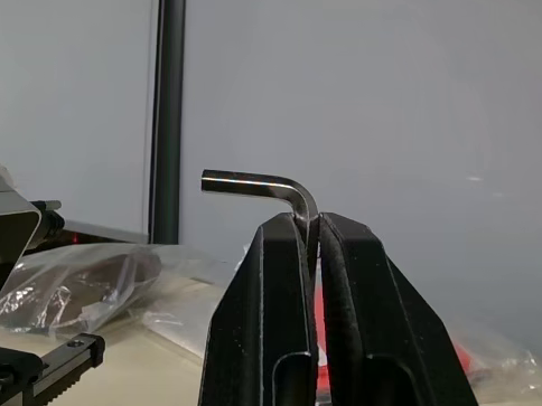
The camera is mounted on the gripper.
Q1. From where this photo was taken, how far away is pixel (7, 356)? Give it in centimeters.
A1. 13.3 centimeters

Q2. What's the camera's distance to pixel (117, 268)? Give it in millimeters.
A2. 534 millimeters

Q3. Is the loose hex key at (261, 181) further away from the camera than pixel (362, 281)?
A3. yes

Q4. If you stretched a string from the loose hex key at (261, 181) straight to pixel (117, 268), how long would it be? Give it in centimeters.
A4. 48.2 centimeters

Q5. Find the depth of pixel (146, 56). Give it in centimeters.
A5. 81.7 centimeters

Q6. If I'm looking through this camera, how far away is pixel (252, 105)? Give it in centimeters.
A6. 79.6 centimeters

